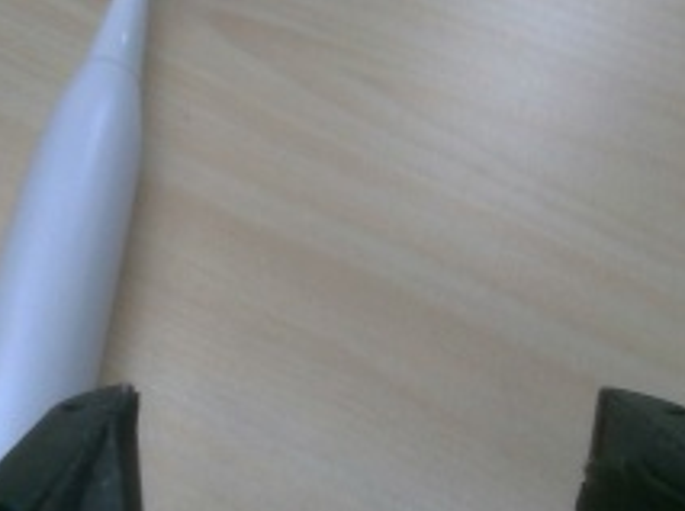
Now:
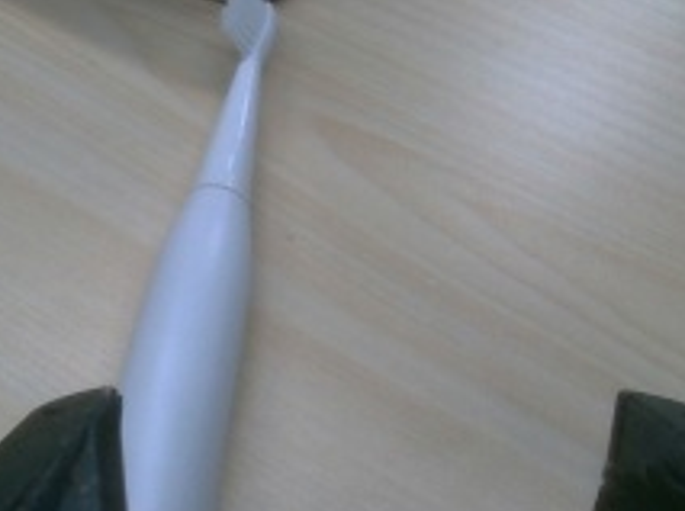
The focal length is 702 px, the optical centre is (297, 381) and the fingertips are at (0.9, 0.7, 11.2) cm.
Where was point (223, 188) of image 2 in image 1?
[113, 62]
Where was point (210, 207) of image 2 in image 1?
[98, 82]
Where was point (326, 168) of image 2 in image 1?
[222, 55]
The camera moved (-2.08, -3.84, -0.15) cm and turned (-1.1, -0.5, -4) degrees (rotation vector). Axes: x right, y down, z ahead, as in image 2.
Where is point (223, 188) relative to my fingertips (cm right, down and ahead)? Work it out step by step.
In image 1: (113, 62)
Lens distortion: small
With the camera's turn undone = (113, 62) rotated by (1.1, 0.5, 4) degrees = (141, 34)
Shift in y = 34 - 188 = -154 px
Pixels from centre = 34 - 381 = -347 px
Depth = (focal length * move down - pixels from centre * move ahead) / shift = (702 * (-3.84) - (-347) * (-0.15)) / (-154) = (-2695.68 - 52.05) / (-154) = -2747.73 / (-154) = 17.8 cm
Right of the camera = (x - centre x) * depth / focal length = (223 - 297) * 17.8 / 702 = -1.9 cm
Down from the camera = (y - centre y) * depth / focal length = (188 - 381) * 17.8 / 702 = -4.9 cm
From the fingertips = (right, down, depth) - fingertips = (-1.9, -4.9, 17.8) - (0.9, 0.7, 11.2) = (-2.8, -5.6, 6.6) cm
Would the fingertips close on that exact spot? no
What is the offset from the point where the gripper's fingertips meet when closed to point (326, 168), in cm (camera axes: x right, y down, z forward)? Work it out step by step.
In image 1: (222, 55)
Lens distortion: small
With the camera's turn undone = (222, 55) rotated by (1.1, 0.5, 4) degrees = (251, 34)
Shift in y = 34 - 168 = -134 px
Pixels from centre = 34 - 381 = -347 px
Depth = (focal length * move down - pixels from centre * move ahead) / shift = (702 * (-3.84) - (-347) * (-0.15)) / (-134) = (-2695.68 - 52.05) / (-134) = -2747.73 / (-134) = 20.5 cm
Right of the camera = (x - centre x) * depth / focal length = (326 - 297) * 20.5 / 702 = 0.8 cm
Down from the camera = (y - centre y) * depth / focal length = (168 - 381) * 20.5 / 702 = -6.2 cm
From the fingertips = (right, down, depth) - fingertips = (0.8, -6.2, 20.5) - (0.9, 0.7, 11.2) = (-0.1, -6.9, 9.3) cm
Would the fingertips close on that exact spot? no
